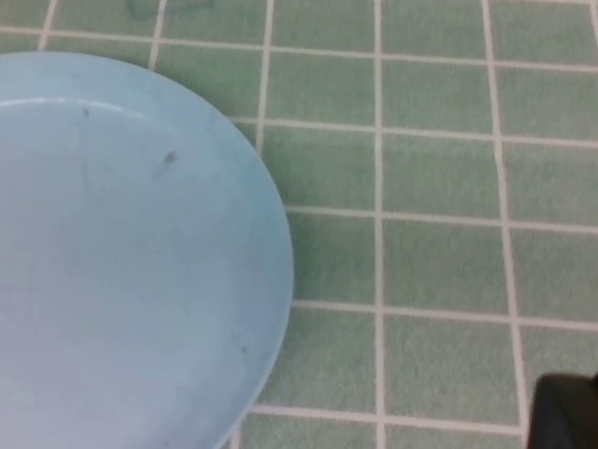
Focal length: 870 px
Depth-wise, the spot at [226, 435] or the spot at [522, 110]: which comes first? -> Of the spot at [226, 435] and the spot at [522, 110], nearest the camera position is the spot at [226, 435].
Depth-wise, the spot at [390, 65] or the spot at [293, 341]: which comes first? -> Of the spot at [390, 65] and the spot at [293, 341], nearest the camera position is the spot at [293, 341].
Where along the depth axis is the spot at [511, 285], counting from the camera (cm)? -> In camera coordinates, the spot at [511, 285] has a depth of 32.6cm.
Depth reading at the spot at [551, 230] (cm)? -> Along the camera's viewing axis, the spot at [551, 230] is 34.0cm out.
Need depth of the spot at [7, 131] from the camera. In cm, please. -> The depth of the spot at [7, 131] is 33.8cm.
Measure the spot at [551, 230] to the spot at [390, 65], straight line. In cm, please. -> The distance from the spot at [551, 230] to the spot at [390, 65] is 9.7cm.
